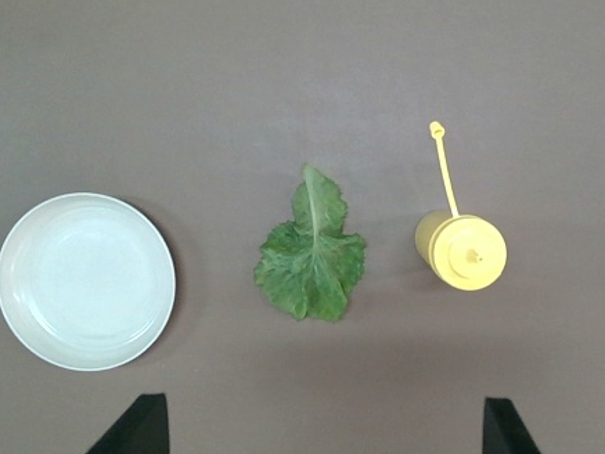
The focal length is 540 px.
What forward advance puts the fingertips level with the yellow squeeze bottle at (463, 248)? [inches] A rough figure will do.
11 inches
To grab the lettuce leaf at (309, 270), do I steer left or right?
Left
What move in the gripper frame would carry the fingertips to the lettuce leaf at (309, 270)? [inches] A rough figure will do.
Left 2 inches, down 2 inches and forward 17 inches
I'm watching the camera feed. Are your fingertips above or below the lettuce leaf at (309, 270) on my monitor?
Below
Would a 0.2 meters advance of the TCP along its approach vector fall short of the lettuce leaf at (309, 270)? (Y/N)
Y
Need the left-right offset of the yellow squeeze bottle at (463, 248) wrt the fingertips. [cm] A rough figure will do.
Right 9 centimeters
